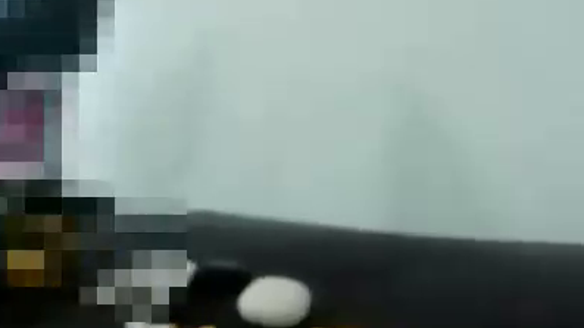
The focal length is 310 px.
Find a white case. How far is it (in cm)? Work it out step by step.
Pixel: (274, 299)
Opposite edges: (236, 297), (309, 306)
Apparent span = √((309 − 236)² + (306 − 297)²) = 74 px
Physical span ≈ 5.5 cm
Distance = focal length × physical span / apparent span = 310 × 5.5 / 74 = 23.0 cm
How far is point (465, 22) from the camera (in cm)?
43.8
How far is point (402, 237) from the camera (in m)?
0.518
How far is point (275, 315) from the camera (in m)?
0.204
